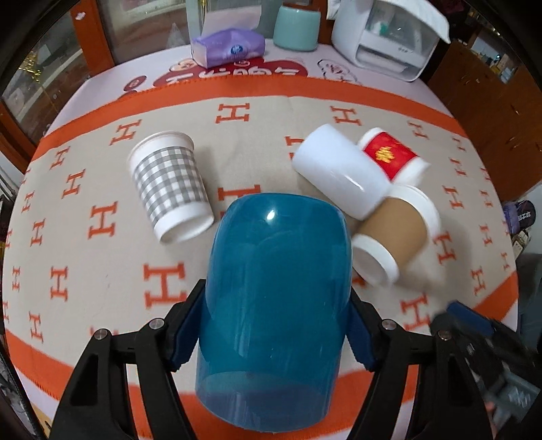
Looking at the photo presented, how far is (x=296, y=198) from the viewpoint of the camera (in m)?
0.10

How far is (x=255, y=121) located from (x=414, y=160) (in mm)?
204

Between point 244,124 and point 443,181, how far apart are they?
1.096ft

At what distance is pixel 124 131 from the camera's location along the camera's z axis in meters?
0.24

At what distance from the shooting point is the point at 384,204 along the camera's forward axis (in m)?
0.17

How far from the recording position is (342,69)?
0.35m

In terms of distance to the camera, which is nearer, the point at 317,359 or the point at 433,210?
the point at 317,359

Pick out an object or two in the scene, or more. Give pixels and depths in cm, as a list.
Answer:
- blue cup (274, 305): 7.8 cm

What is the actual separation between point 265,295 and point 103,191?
0.833 ft

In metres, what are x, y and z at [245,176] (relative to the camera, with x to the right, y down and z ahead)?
(-0.026, -0.058, 0.221)

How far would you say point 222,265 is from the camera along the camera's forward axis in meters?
0.10

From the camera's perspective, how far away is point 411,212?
15.3cm

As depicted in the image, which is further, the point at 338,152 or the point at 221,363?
the point at 338,152

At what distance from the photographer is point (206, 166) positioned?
22.2 cm

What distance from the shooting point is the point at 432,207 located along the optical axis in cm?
15.0

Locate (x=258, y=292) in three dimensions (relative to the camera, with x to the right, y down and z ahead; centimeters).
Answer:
(-0.4, 2.6, 8.2)

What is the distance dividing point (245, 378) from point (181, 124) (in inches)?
11.59

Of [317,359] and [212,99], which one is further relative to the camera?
[212,99]
